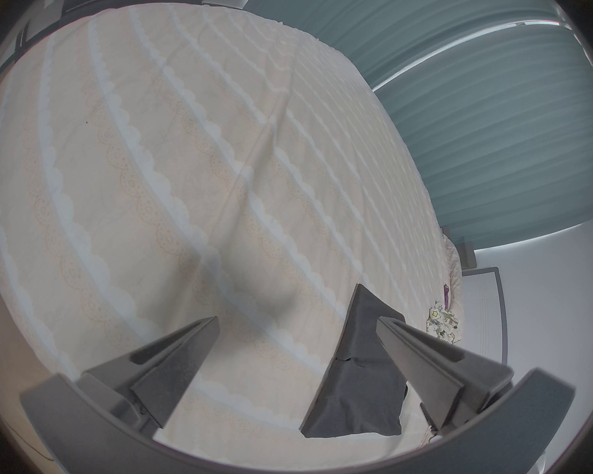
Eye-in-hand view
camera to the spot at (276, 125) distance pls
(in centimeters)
Estimated at 20.4 centimeters.
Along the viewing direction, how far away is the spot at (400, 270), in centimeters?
The depth is 37.5 centimeters.
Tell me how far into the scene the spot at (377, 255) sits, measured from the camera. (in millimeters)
Estimated at 310 millimeters.
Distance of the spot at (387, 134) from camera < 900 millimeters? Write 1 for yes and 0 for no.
1
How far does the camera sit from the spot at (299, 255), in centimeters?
Around 19.3 centimeters.
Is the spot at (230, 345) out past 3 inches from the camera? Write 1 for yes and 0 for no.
1
